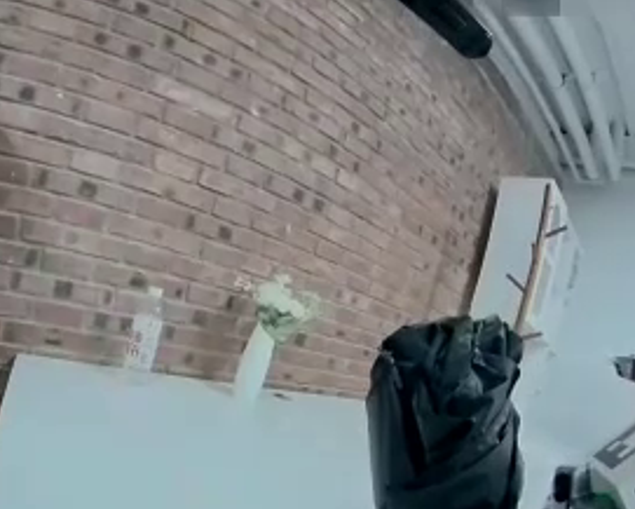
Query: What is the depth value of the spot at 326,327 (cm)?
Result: Around 117.8 cm.
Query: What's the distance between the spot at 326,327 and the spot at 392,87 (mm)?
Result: Around 867 mm.
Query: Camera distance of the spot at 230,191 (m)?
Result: Around 0.911 m.
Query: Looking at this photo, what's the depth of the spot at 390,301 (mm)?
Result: Around 1393 mm.
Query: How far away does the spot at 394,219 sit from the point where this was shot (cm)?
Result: Around 136.2 cm.
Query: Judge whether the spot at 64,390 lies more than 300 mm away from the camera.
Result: Yes.
